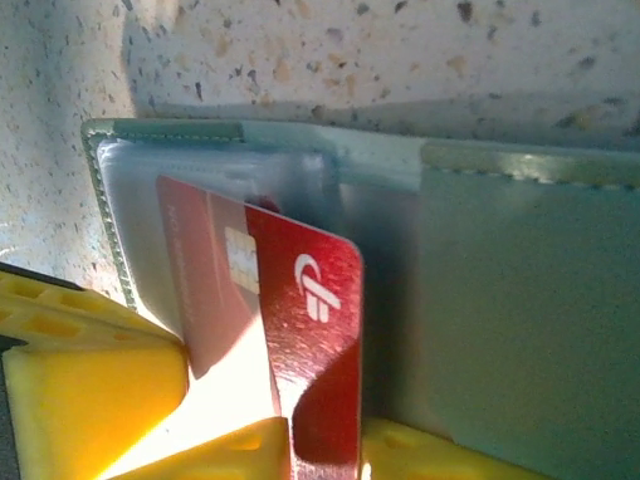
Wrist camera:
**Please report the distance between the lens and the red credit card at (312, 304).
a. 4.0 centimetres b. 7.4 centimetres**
b

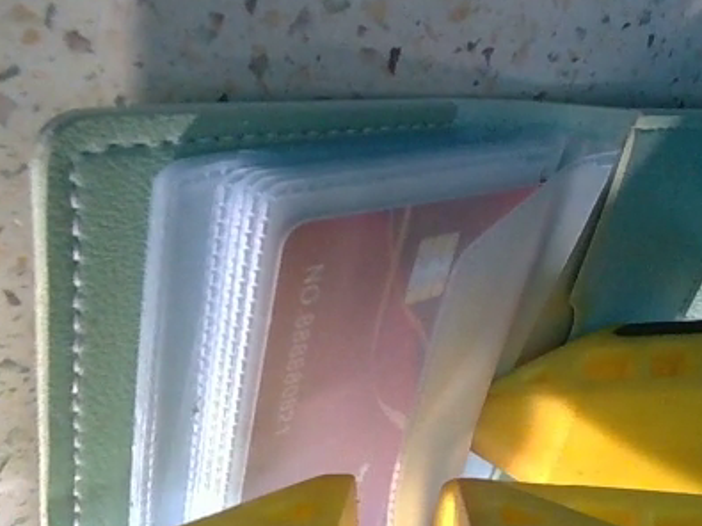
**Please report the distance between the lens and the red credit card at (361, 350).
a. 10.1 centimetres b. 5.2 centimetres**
a

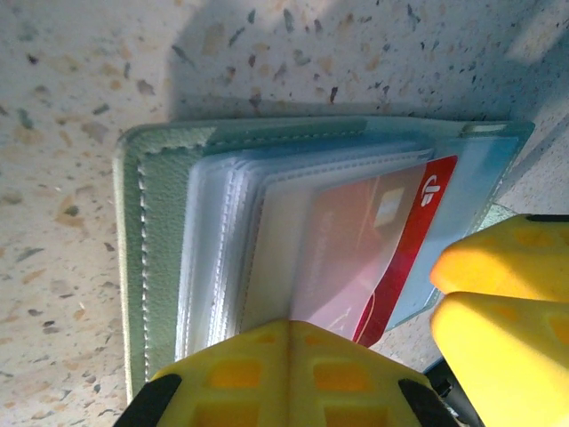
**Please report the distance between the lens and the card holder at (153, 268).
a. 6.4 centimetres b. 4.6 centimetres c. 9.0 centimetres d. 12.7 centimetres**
a

